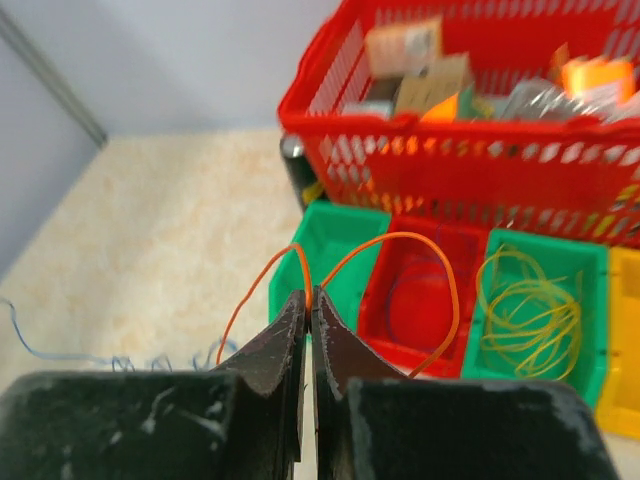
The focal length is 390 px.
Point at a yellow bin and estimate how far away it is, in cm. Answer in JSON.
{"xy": [618, 405], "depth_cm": 39.5}
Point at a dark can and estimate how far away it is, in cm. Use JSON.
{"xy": [307, 187], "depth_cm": 57.7}
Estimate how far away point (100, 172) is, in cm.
88.6
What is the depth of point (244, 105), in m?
0.815
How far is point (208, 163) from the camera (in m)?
0.809
